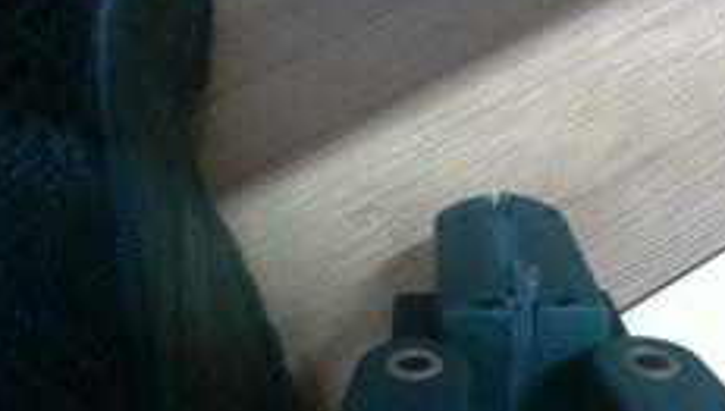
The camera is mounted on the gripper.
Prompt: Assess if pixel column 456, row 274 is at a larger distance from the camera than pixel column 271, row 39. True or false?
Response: False.

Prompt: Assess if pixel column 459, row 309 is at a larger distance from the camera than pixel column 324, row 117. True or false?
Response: False.

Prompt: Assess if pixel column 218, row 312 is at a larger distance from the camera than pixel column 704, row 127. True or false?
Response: False.

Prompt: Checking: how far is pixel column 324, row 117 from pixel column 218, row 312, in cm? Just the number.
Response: 6.0

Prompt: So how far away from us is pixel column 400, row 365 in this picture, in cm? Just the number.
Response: 7.3

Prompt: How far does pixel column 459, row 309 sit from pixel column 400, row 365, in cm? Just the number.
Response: 1.0

